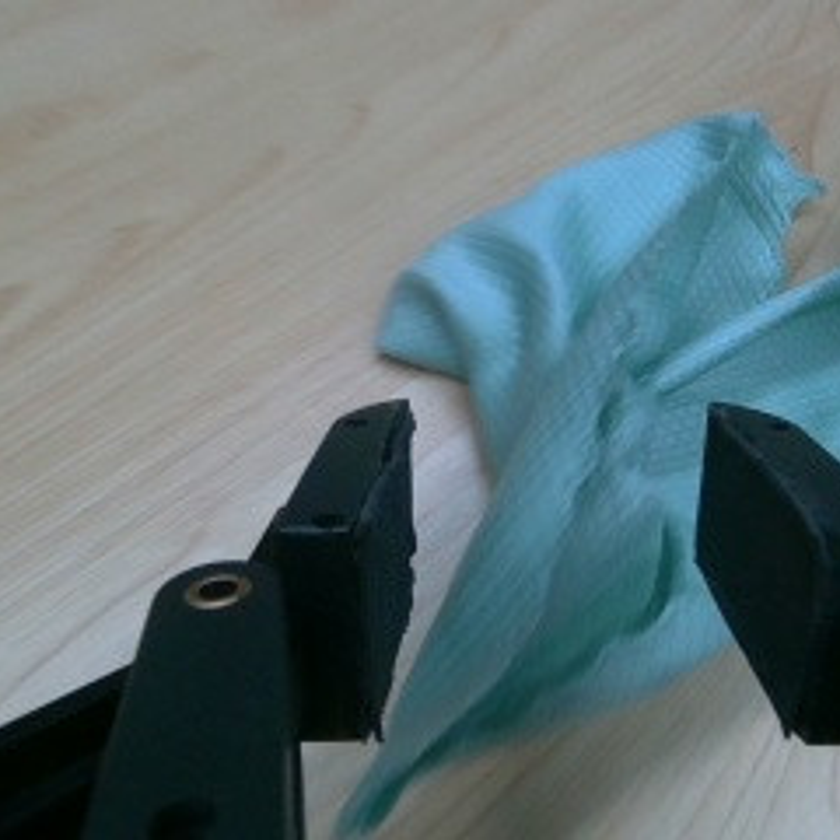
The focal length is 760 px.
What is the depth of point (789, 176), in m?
0.223
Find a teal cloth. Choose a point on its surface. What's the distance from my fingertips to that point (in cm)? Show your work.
Where the fingertips would meet: pixel (548, 471), depth: about 11.4 cm
Teal cloth: pixel (593, 621), depth: about 14.0 cm
Ahead = object depth - fingertip depth = 14.0 - 11.4 = 2.6 cm
Right of the fingertips: about 1.1 cm
Down from the fingertips: about 2.9 cm
Straight-line distance = sqrt(ahead^2 + right^2 + down^2) = sqrt(2.6^2 + 1.1^2 + 2.9^2) = 4.0 cm
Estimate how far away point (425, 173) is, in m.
0.231
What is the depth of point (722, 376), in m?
0.181
